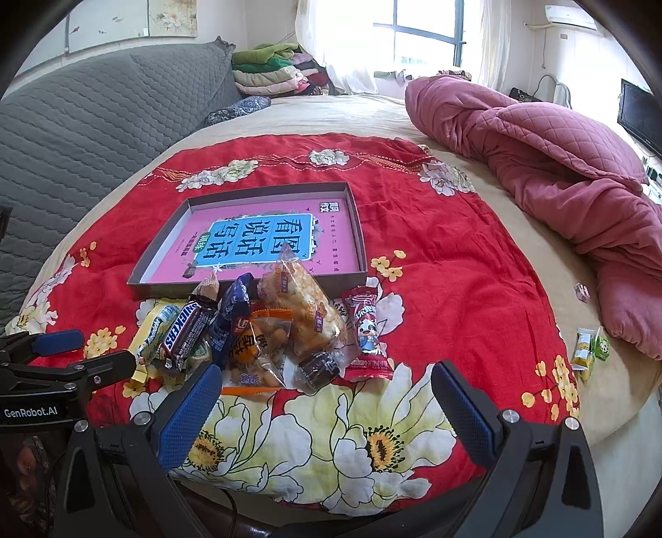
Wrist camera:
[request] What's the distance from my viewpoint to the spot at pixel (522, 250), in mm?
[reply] 341 millimeters
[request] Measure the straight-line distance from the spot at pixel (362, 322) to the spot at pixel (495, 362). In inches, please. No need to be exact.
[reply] 6 inches
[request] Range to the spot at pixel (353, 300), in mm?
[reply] 252 millimeters
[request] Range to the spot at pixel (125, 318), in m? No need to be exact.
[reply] 0.24 meters
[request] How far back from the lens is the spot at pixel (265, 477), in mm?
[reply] 157 millimeters
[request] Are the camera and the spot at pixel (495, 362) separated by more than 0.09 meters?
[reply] yep
